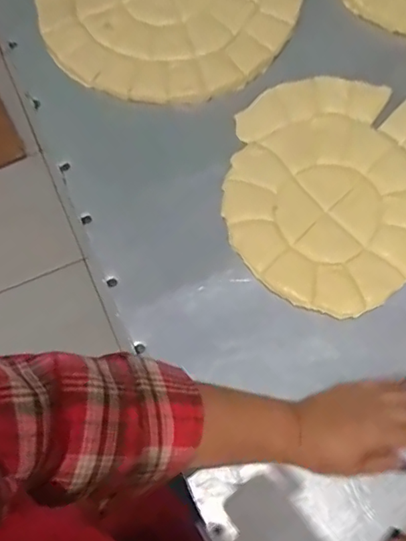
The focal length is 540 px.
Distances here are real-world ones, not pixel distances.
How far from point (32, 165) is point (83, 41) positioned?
108.9 centimetres

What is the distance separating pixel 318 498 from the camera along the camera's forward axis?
0.470 meters

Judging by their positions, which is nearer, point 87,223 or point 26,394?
point 26,394

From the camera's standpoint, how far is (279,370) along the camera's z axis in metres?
0.536

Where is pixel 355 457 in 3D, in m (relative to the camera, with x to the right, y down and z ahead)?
(0.136, 0.165, 0.446)

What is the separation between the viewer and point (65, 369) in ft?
1.160

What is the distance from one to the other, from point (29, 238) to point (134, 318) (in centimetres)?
122.0

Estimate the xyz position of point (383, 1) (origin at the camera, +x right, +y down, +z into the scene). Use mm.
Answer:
(225, -317, 738)

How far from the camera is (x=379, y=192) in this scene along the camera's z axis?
0.605 meters

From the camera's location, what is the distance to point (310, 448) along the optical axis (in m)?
0.444

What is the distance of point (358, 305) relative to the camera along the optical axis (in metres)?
0.555

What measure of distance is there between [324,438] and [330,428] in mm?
10

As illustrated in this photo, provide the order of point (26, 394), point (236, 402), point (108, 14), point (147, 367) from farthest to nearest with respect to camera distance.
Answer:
point (108, 14) → point (236, 402) → point (147, 367) → point (26, 394)

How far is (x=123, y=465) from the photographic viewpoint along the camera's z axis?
0.359 m

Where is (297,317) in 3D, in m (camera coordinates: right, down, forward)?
(0.098, 0.052, 0.553)

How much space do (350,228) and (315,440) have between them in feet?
0.799

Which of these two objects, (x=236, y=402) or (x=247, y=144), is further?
(x=247, y=144)

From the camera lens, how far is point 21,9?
1019 mm

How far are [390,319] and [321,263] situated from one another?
9.3 centimetres

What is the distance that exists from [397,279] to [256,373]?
17.8cm

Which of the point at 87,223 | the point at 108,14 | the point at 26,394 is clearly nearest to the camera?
the point at 26,394

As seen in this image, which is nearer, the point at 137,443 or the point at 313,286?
the point at 137,443

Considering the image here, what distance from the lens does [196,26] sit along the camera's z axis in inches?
29.59
